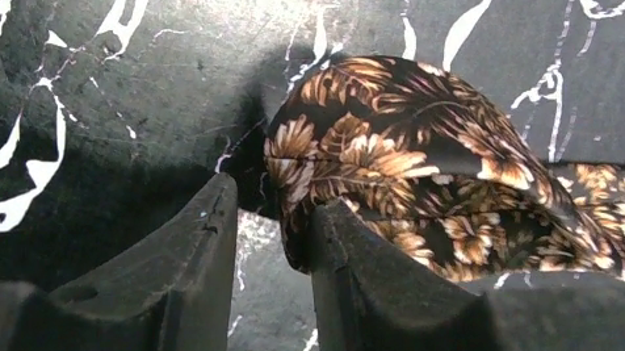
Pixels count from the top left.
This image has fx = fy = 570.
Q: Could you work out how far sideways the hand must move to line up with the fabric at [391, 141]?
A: Right by 1.1 inches.
